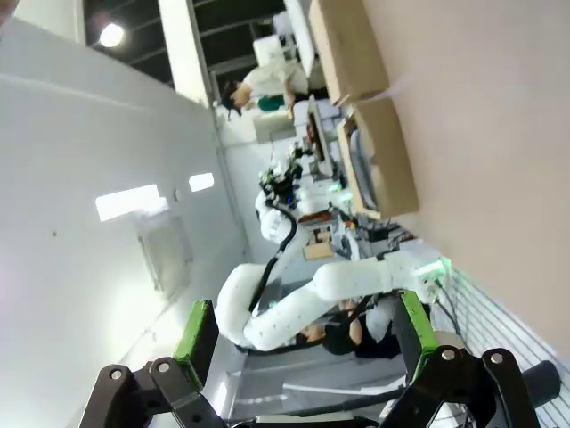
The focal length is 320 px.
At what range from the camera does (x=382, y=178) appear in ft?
2.037

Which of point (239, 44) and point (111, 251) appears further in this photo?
point (239, 44)

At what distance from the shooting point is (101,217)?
212.8cm

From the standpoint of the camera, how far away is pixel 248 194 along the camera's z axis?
5.942 m

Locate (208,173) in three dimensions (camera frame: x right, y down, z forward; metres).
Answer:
(-1.195, -0.737, 4.967)

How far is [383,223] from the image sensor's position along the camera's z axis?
2.700 m

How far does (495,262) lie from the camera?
354 millimetres

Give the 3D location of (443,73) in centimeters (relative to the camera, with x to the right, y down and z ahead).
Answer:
(21.1, -19.6, 36.7)

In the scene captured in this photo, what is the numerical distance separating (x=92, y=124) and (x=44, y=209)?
3.026 feet

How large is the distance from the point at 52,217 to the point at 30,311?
0.599m

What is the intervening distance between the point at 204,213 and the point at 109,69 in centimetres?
240.8

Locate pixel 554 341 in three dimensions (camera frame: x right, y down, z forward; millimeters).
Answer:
(279, 126, 235)

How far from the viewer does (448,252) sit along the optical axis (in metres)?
0.517

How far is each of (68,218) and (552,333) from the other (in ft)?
7.428

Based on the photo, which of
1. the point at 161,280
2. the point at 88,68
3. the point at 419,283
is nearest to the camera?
the point at 419,283

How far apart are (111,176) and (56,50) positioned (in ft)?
3.710

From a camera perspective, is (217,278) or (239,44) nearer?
(217,278)

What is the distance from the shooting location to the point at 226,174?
5860 millimetres

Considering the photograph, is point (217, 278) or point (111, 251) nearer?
point (111, 251)

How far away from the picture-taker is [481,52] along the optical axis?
0.267m

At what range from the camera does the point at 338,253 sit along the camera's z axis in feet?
12.168

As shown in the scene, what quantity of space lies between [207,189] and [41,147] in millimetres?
3200

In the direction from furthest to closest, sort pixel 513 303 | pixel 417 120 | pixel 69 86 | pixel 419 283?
pixel 69 86 → pixel 419 283 → pixel 417 120 → pixel 513 303
